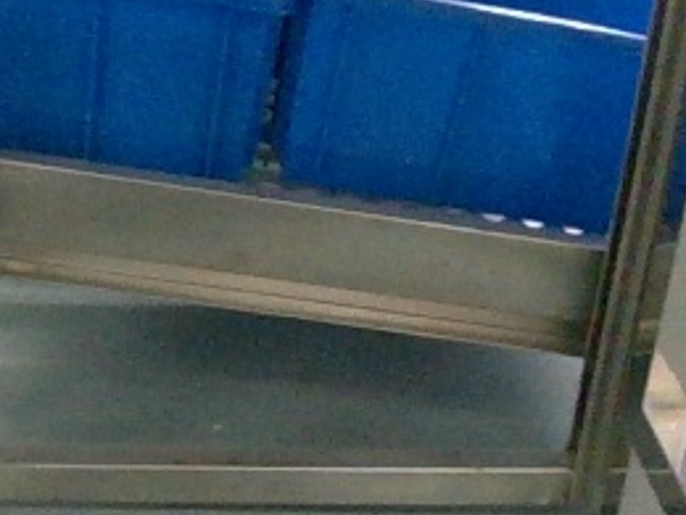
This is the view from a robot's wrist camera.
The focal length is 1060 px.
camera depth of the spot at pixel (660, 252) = 77.1 cm
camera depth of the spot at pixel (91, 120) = 85.1 cm
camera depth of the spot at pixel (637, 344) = 80.6 cm
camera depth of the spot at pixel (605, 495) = 89.9 cm
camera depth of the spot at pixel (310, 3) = 82.7 cm
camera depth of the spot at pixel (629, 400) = 82.1 cm
